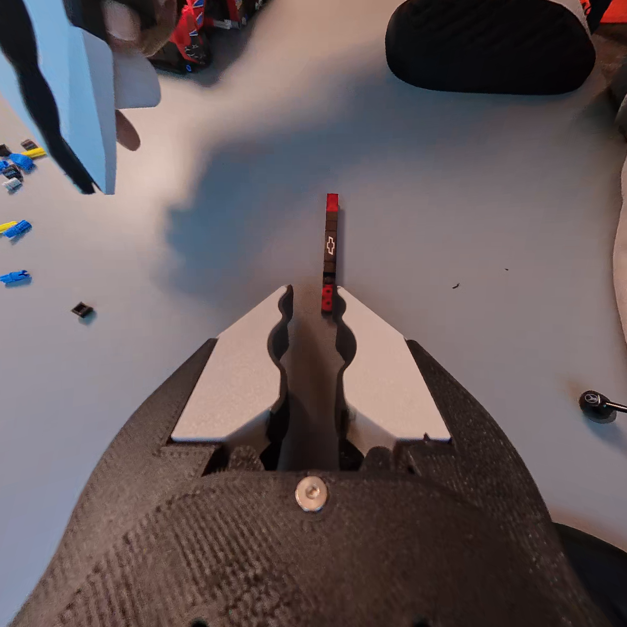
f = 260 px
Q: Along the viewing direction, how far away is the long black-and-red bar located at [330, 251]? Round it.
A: 0.17 m
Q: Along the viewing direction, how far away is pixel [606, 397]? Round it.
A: 0.15 m
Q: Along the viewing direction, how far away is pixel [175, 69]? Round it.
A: 0.25 m
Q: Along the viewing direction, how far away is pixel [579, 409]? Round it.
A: 0.14 m
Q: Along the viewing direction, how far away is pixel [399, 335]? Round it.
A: 0.10 m
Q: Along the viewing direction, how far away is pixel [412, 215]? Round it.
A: 0.19 m
